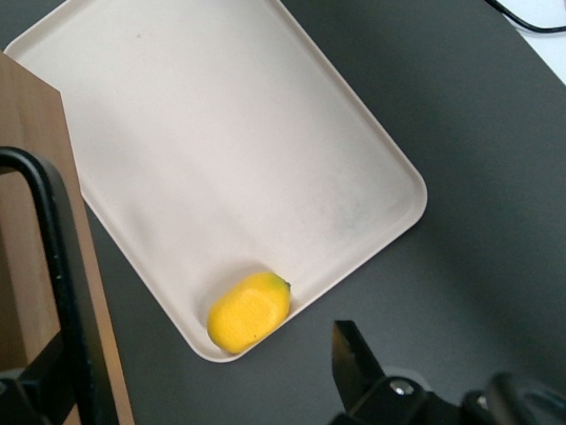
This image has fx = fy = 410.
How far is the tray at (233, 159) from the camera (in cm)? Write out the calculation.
Actual size: about 27.2 cm
Edges: (100, 219), (321, 53)
Size in the image = sqrt((321 - 100)^2 + (219 - 53)^2) = 276 px
Depth = focal length * actual size / size in the image = 410 * 27.2 / 276 = 40.4 cm
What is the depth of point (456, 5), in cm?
39.9
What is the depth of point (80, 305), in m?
0.121
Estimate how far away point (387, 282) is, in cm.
38.7
